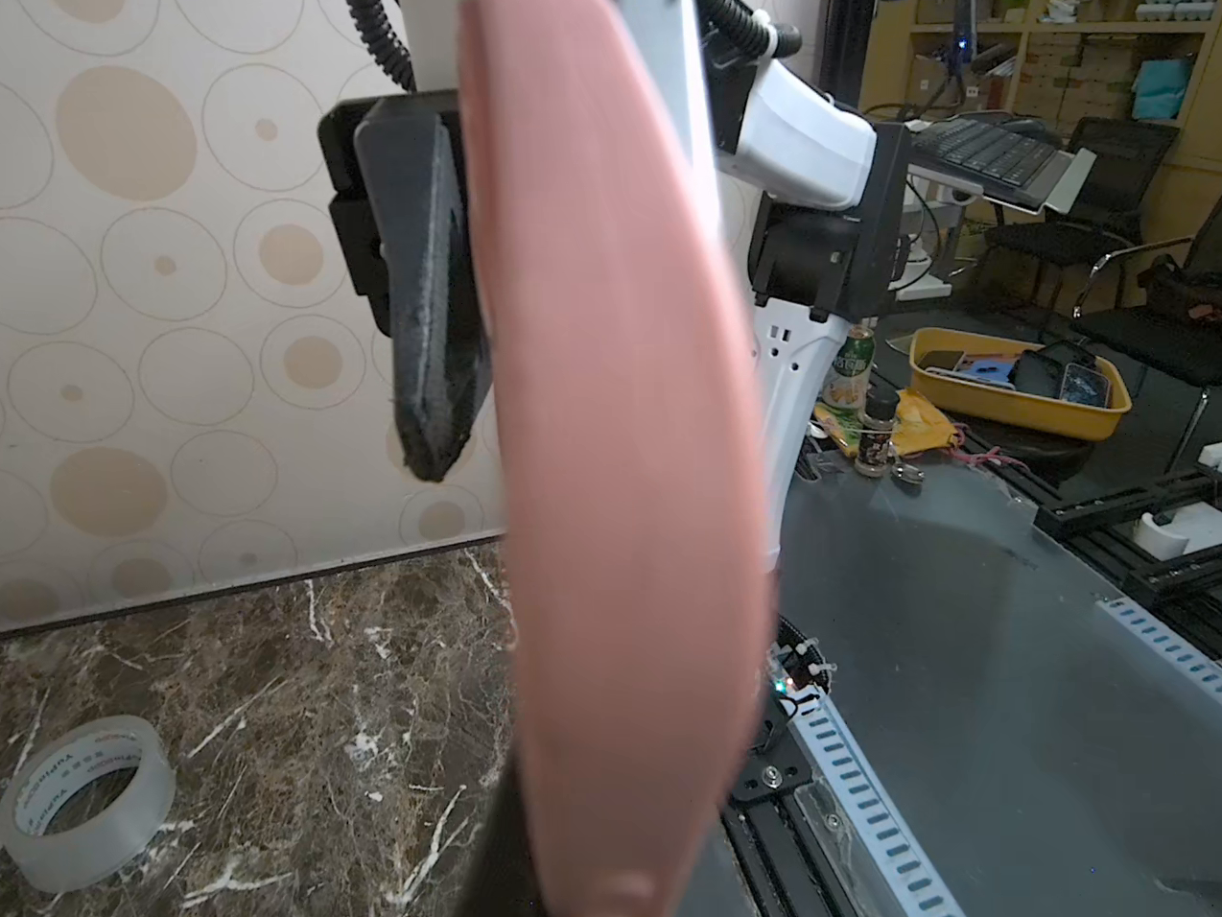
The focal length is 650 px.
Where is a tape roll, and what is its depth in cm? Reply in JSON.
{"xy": [67, 860], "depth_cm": 43.9}
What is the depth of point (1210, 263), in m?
2.17
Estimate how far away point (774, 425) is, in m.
0.48
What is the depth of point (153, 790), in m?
0.48
